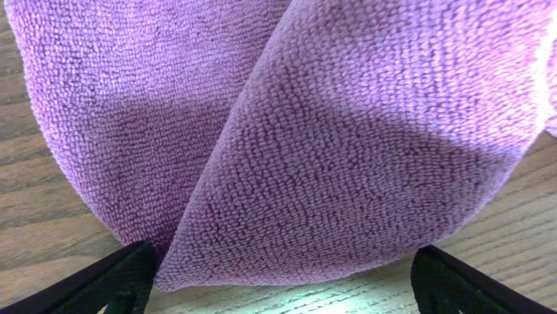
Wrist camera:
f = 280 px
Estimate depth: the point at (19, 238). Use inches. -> 4.1
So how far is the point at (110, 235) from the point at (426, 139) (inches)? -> 4.5
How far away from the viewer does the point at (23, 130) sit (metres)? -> 0.106
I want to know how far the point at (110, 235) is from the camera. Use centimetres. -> 10.6
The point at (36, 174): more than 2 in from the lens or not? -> yes
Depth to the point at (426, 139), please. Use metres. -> 0.077
